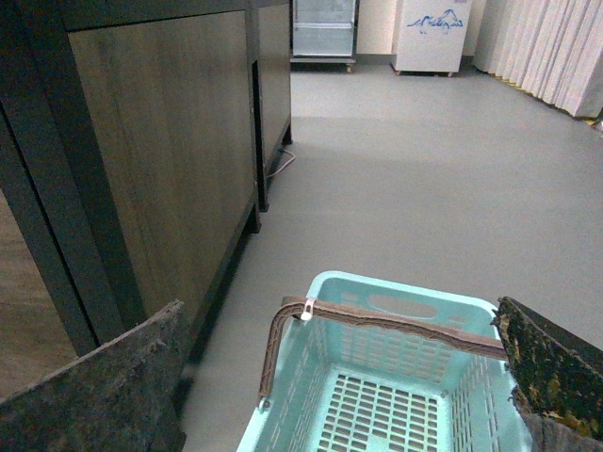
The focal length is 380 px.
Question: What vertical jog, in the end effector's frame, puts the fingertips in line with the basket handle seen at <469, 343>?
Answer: down by 204 millimeters

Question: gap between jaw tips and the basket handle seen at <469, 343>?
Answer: 312 millimeters

